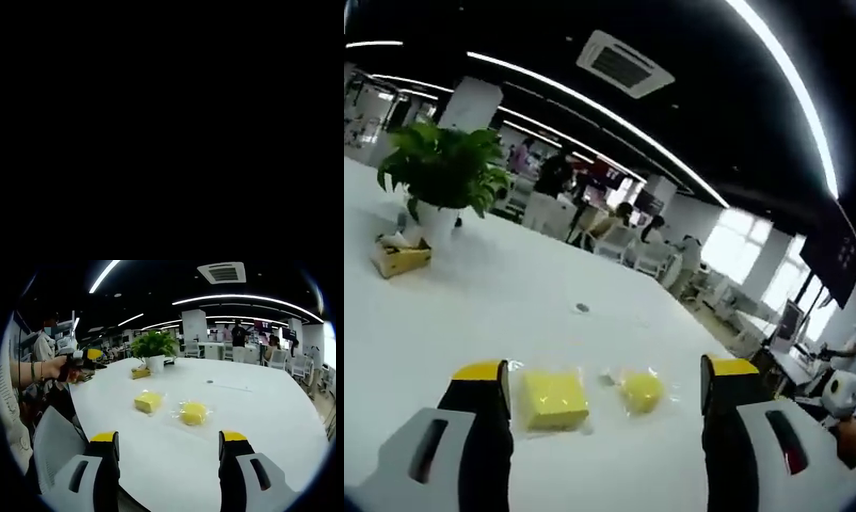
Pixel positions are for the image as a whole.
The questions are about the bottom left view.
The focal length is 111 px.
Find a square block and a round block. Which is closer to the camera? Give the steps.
Square block: pixel (147, 401), depth: about 40.0 cm
Round block: pixel (193, 412), depth: about 31.6 cm
Depths: 31.6 < 40.0
Closer to the camera: round block
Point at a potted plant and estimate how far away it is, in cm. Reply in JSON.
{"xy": [155, 349], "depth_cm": 77.2}
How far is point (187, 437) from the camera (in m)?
0.28
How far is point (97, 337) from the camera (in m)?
4.81
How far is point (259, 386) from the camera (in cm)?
46.2
